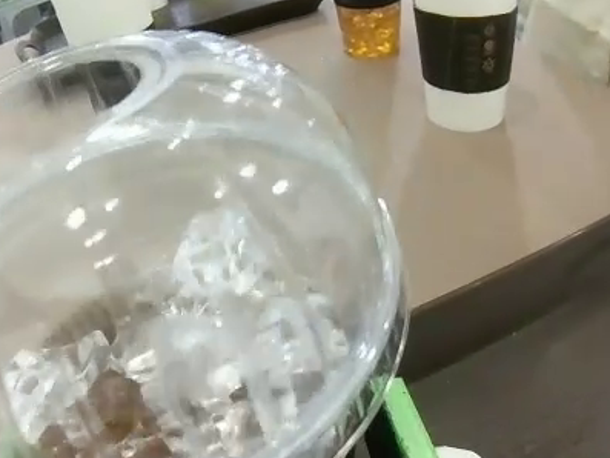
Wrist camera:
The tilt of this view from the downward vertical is 52 degrees.
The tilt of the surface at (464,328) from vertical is 30 degrees.
